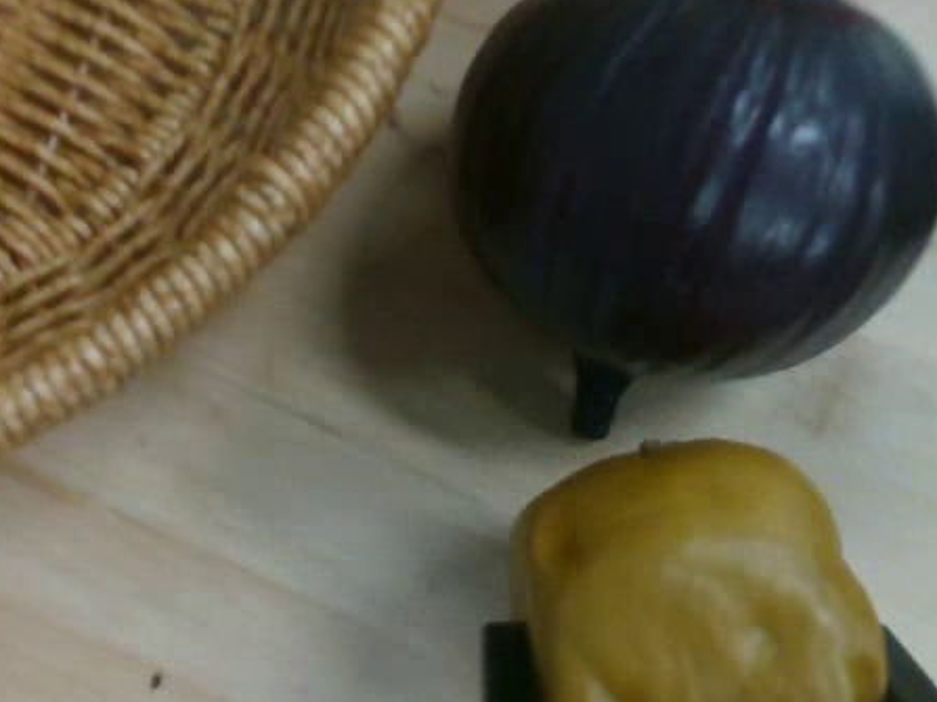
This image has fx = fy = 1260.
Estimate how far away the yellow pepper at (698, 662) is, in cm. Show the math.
True size ≈ 4.3 cm
Opposite edges: (538, 664), (886, 661)
Apparent size = sqrt((886 - 538)^2 + (664 - 661)^2) = 348 px
Depth = focal length * true size / apparent size = 1260 * 4.3 / 348 = 15.6 cm
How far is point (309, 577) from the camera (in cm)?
24.5
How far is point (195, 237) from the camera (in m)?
0.178
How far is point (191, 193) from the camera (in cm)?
24.3
